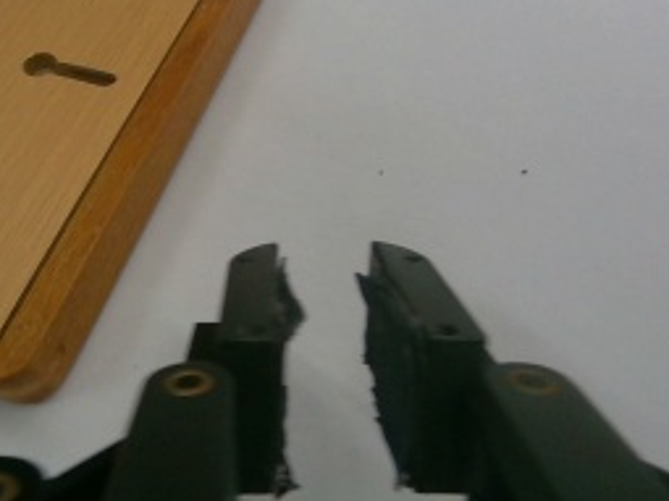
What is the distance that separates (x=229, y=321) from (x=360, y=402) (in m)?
0.067

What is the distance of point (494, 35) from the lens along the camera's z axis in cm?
20.9

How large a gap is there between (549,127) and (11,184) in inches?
6.25

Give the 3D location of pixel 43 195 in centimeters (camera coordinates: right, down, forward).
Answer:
(-7.2, -1.4, 13.4)

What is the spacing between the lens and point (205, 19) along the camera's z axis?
17.1 cm

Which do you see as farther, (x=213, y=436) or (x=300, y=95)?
(x=300, y=95)

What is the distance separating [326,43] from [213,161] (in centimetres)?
6.4

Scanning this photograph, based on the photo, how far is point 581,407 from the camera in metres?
0.068

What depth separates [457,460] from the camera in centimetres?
7.9

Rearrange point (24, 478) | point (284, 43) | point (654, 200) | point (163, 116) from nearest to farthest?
point (24, 478) → point (163, 116) → point (654, 200) → point (284, 43)

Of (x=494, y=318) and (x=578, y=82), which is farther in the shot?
(x=578, y=82)

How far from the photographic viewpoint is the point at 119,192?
13.6 cm

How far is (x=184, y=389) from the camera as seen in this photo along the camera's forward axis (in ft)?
0.229

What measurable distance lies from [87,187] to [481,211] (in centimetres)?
10.9

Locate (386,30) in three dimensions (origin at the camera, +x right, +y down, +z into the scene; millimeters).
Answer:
(18, -78, 206)

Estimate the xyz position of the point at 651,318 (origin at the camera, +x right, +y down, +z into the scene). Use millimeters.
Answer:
(82, 18, 157)

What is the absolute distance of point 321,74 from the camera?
0.192m

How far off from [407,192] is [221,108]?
0.065m

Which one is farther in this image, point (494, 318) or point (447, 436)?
point (494, 318)

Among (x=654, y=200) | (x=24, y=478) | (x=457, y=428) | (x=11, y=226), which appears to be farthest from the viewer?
(x=654, y=200)

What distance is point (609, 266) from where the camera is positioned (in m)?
0.164

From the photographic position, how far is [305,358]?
5.61 inches

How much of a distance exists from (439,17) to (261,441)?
0.180 metres
